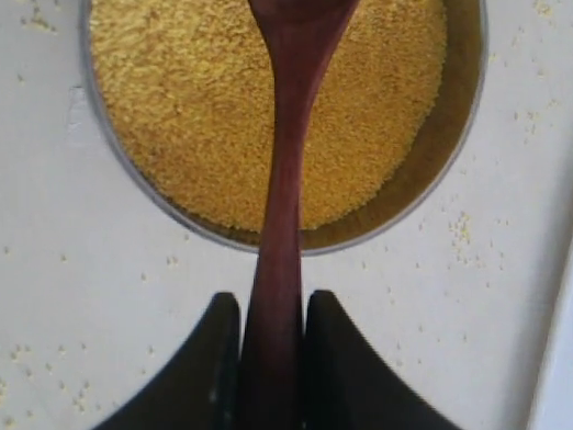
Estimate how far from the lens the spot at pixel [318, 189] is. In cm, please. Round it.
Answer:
Roughly 20 cm from the viewpoint.
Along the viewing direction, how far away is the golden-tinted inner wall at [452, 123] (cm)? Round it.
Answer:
That's 20 cm.
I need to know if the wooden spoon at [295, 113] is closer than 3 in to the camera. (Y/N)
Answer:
N
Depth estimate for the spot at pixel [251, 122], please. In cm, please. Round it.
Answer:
18 cm.
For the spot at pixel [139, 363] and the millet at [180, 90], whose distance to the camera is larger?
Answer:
The more distant is the spot at pixel [139, 363].
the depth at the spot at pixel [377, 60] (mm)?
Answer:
Around 200 mm.
